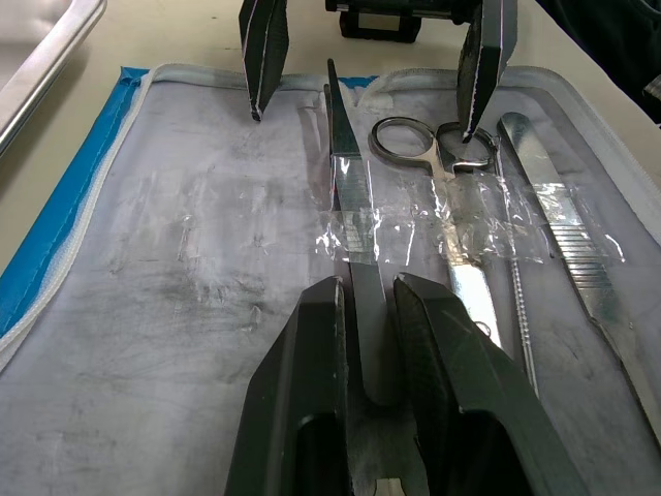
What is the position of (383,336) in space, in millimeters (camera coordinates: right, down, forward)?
(12, 21, 93)

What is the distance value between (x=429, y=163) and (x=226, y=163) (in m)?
0.066

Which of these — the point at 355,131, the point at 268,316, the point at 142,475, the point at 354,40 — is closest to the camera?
the point at 142,475

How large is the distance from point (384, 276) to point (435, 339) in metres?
0.037

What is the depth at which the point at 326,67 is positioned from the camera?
176 mm

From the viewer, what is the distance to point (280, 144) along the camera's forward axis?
13.8 cm

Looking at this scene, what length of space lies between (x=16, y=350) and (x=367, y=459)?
3.25 inches

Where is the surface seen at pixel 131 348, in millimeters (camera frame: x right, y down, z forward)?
(-46, 24, 92)

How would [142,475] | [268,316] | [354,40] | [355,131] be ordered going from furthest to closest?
[354,40], [355,131], [268,316], [142,475]

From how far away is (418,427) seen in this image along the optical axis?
0.072m

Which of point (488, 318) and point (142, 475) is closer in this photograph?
point (142, 475)

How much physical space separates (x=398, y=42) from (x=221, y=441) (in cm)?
19.0

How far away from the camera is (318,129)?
0.144 metres

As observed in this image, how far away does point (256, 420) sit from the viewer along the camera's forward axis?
61 millimetres

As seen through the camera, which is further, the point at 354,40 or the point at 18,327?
the point at 354,40

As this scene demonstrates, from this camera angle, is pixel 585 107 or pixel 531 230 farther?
pixel 585 107

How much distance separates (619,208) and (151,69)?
176mm

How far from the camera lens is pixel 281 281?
10.5 cm

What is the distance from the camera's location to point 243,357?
0.093 meters

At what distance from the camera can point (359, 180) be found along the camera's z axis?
0.124 metres

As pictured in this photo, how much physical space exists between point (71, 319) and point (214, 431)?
0.046m

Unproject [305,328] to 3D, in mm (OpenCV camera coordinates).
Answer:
(-5, 15, 76)

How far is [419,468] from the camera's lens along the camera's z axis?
77 millimetres
